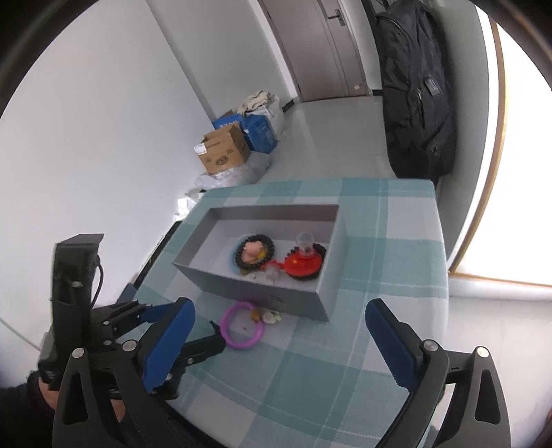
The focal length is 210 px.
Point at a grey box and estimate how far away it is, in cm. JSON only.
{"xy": [204, 258], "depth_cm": 27.7}
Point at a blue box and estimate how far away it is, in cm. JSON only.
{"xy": [255, 128], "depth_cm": 127.4}
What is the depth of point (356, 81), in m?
1.744
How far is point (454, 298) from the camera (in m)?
0.473
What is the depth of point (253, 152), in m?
1.284
